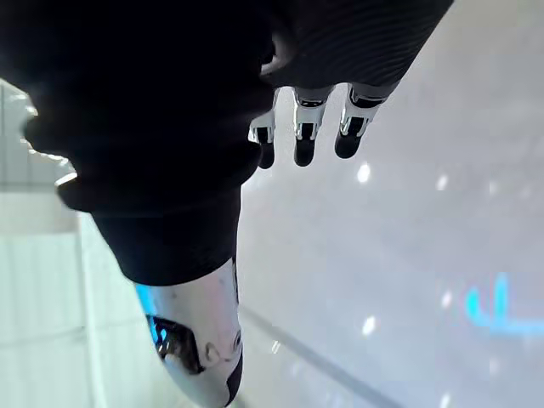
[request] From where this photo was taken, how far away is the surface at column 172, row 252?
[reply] about 6.2 cm
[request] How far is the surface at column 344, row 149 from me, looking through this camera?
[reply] about 16.9 cm
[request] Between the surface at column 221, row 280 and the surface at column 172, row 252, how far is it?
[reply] about 1.8 cm
